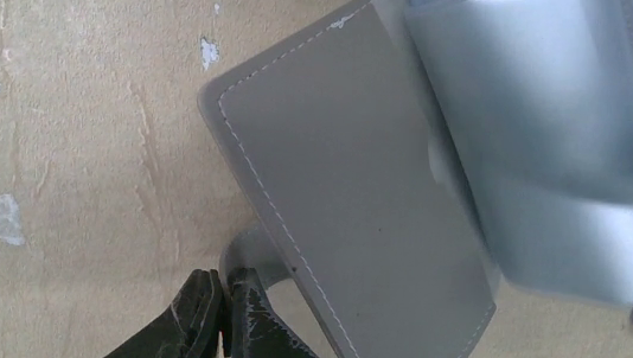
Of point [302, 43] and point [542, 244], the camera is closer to point [302, 43].
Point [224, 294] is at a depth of 117 mm.
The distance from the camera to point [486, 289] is 161 mm.
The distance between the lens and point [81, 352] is 170 mm.
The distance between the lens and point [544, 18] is 124 mm.
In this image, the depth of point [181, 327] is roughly 93 mm.
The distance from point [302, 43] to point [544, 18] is 56 mm.
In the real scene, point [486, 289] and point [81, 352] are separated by 138 mm, point to point.
